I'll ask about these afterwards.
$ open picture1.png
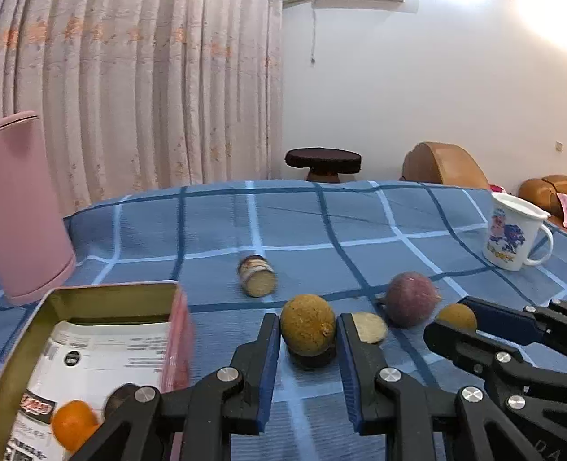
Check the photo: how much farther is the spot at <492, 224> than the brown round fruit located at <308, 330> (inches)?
8.3 inches

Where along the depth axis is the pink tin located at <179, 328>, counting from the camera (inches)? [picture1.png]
6.9 inches

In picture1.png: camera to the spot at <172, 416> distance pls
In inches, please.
2.4 inches

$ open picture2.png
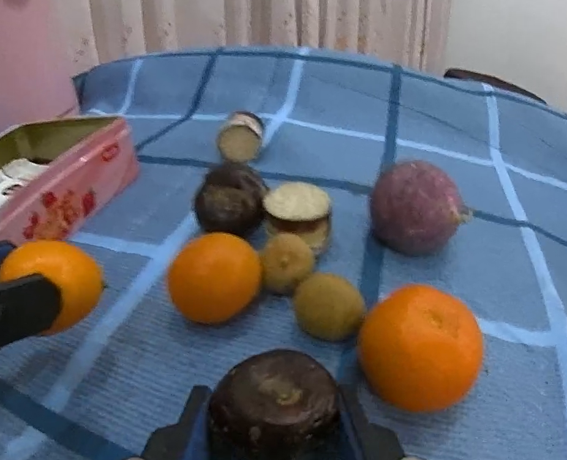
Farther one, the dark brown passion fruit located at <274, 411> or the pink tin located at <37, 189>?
The pink tin

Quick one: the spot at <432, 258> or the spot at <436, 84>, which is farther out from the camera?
The spot at <436, 84>

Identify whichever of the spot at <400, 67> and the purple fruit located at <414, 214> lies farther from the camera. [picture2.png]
The spot at <400, 67>

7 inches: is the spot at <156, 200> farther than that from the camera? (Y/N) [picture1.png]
Y

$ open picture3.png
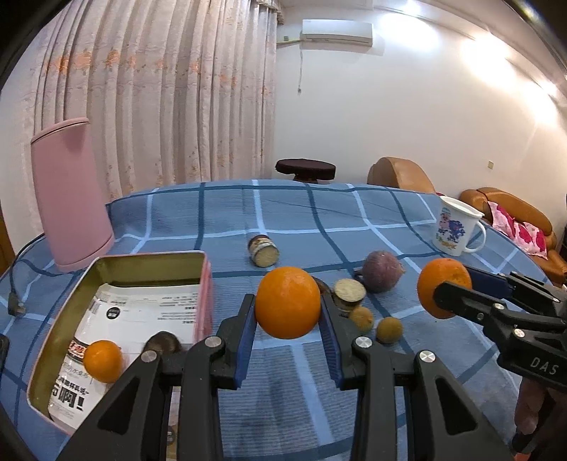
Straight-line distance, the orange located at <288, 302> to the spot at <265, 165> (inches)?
96.6 inches

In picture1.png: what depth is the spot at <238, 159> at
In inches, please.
78.5 inches

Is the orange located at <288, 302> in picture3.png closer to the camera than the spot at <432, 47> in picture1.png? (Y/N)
Y

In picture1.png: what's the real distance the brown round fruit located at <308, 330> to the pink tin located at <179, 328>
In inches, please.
4.4 inches

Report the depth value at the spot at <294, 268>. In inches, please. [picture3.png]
4.5 inches

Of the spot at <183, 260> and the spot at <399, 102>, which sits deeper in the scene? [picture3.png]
The spot at <399, 102>

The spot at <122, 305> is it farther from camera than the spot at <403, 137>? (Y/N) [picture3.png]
N

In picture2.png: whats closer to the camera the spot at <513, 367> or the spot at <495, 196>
The spot at <513, 367>

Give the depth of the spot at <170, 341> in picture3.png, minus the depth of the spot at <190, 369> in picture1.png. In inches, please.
-1.7 inches

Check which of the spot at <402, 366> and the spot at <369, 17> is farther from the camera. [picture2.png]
The spot at <369, 17>

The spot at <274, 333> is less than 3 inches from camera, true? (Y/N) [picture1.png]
N

